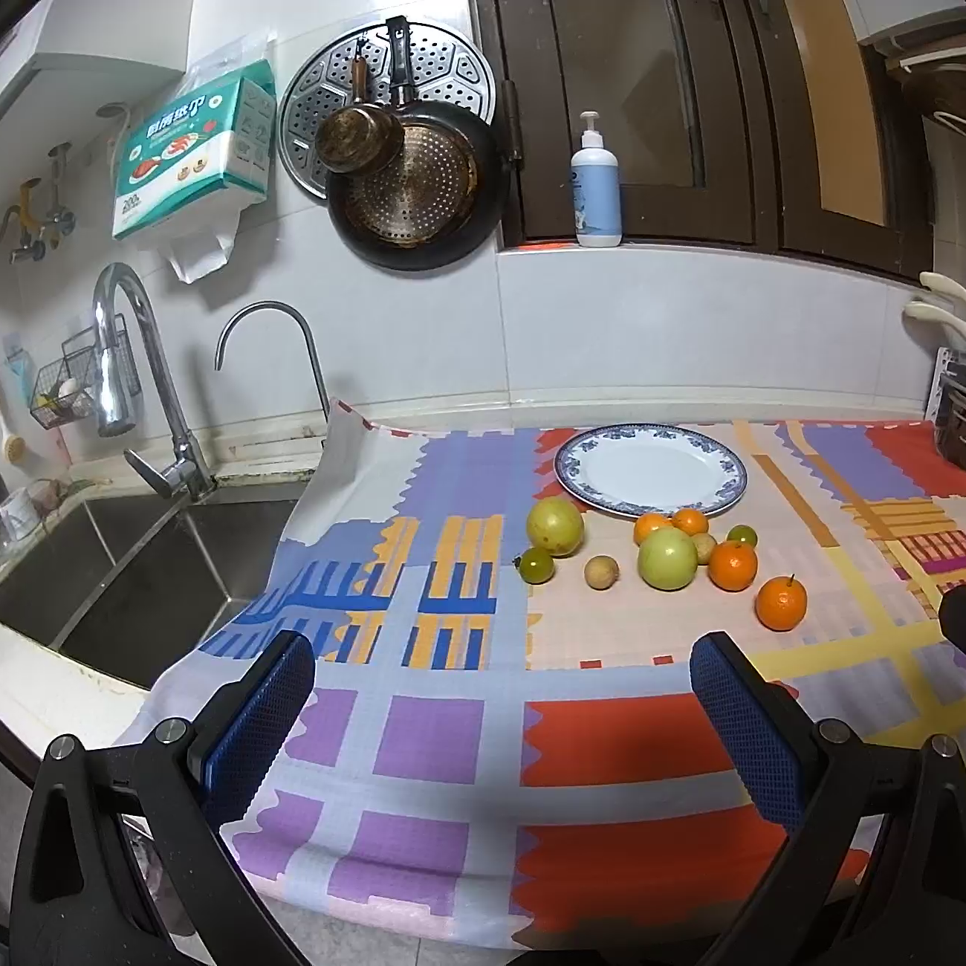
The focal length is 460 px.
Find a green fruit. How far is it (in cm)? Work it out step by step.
Pixel: (554, 527)
Edge pixels: (529, 512), (582, 539)
Apparent size = √((582 − 529)² + (539 − 512)²) = 59 px
Real size ≈ 5.0 cm
Distance = focal length × real size ÷ apparent size = 460 × 5.0 ÷ 59 = 39.0 cm
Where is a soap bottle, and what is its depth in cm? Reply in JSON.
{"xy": [591, 169], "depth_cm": 43.4}
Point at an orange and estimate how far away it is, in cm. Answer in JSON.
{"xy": [732, 565], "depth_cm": 32.0}
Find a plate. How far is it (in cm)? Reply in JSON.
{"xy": [629, 467], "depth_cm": 51.0}
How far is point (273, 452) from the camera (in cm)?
65.1
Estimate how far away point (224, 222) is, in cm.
42.3
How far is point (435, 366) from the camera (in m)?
0.589
